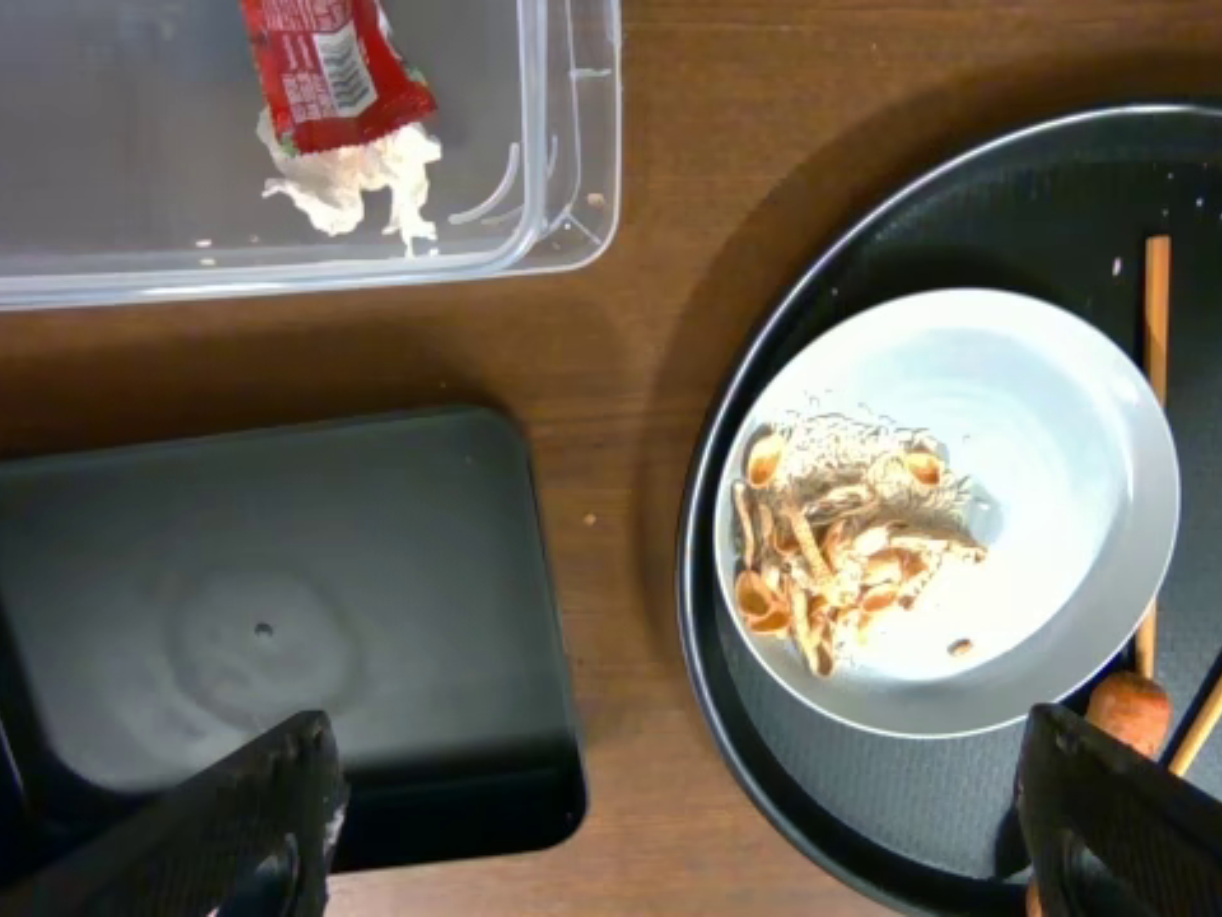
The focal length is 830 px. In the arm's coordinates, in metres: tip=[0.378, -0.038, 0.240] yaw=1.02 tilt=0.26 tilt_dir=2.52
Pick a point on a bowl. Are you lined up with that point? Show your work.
Bowl: at (976, 368)
Going straight down, the gripper lands at: (674, 423)
Gap right in the picture: about 0.119 m
Gap up in the picture: about 0.025 m
Picture right, in the arm's axes = (cos(yaw), sin(yaw)) = (cos(1.02), sin(1.02)) = (0.523, 0.852)
Picture up, in the arm's axes = (-sin(yaw), cos(yaw)) = (-0.852, 0.523)
Move = gap right * picture right + gap up * picture up = 0.119 * (0.523, 0.852) + 0.025 * (-0.852, 0.523) = (0.041, 0.114) m
Goal = tip + move = (0.378, -0.038) + (0.041, 0.114) = (0.419, 0.076) m
Length of the move = sqrt(0.041^2 + 0.114^2) = 0.121 m
Lined up (within 0.02 m)? 0.121 >= 0.02, so no
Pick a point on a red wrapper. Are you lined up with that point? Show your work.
Red wrapper: at (347, 92)
Going straight down, the gripper lands at: (674, 423)
Gap right in the picture: about -0.108 m
Gap up in the picture: about 0.116 m
Picture right, in the arm's axes = (cos(yaw), sin(yaw)) = (cos(1.02), sin(1.02)) = (0.523, 0.852)
Picture up, in the arm's axes = (-sin(yaw), cos(yaw)) = (-0.852, 0.523)
Move = gap right * picture right + gap up * picture up = -0.108 * (0.523, 0.852) + 0.116 * (-0.852, 0.523) = (-0.155, -0.031) m
Goal = tip + move = (0.378, -0.038) + (-0.155, -0.031) = (0.223, -0.069) m
Length of the move = sqrt((-0.155)^2 + (-0.031)^2) = 0.158 m
Lined up (within 0.02 m)? 0.158 >= 0.02, so no
